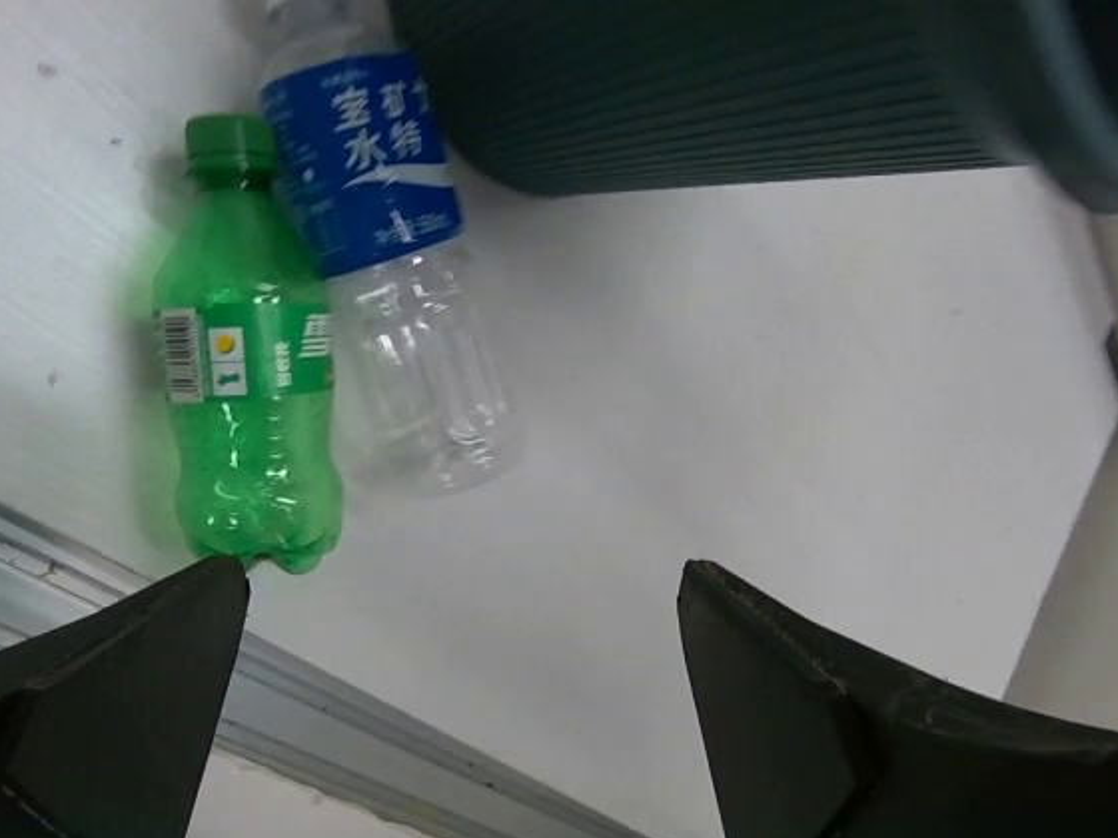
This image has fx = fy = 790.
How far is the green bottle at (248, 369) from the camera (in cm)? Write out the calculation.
Real size ≈ 15.2 cm
Edges: (221, 116), (268, 555)
Size in the image = √((268 - 221)² + (555 - 116)²) = 442 px
Depth = focal length × real size / size in the image = 790 × 15.2 / 442 = 27.2 cm
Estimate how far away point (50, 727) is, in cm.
8.6
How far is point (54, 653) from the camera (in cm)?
9.5
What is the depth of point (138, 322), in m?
0.29
